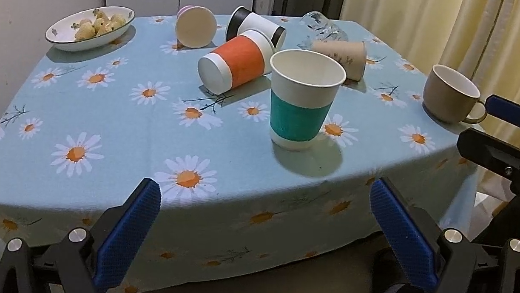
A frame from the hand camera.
1. Is the orange-banded cup at pixel (238, 61) narrow enough for the fingers, given they open to 0.11 meters?
[A] Yes
[B] No
[A]
2. Can you tell me if the green-banded paper cup at pixel (307, 110) is too wide for a gripper that opens to 0.08 meters?
[A] Yes
[B] No
[B]
3. To get the green-banded paper cup at pixel (307, 110) to the orange-banded cup at pixel (238, 61), which way does it have to go in the frame: down or up?
[A] down
[B] up
[B]
